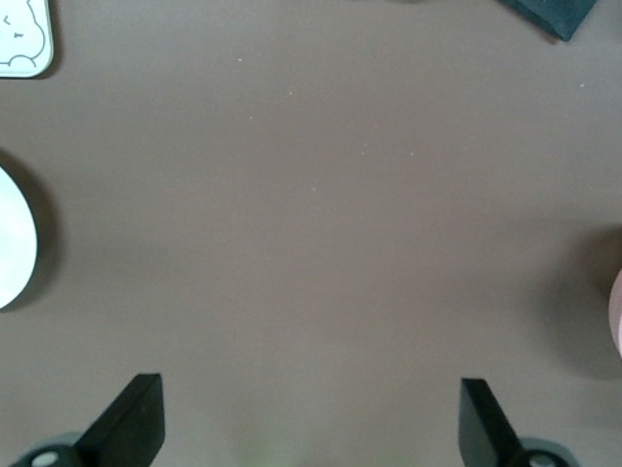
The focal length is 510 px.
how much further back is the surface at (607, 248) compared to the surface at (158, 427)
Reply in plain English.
The surface at (607, 248) is 0.409 meters farther back.

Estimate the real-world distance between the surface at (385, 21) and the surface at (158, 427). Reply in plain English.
Around 0.477 meters, point to point.

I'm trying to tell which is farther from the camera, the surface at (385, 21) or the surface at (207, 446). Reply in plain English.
It's the surface at (207, 446).

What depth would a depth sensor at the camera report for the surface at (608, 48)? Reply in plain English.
0.497 meters, roughly.

